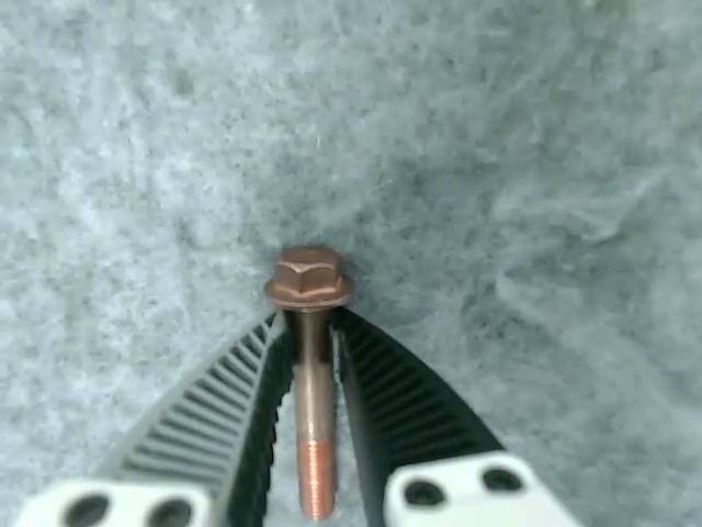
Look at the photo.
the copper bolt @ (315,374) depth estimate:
0.12 m.
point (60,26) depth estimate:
0.11 m.
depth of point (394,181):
0.12 m.
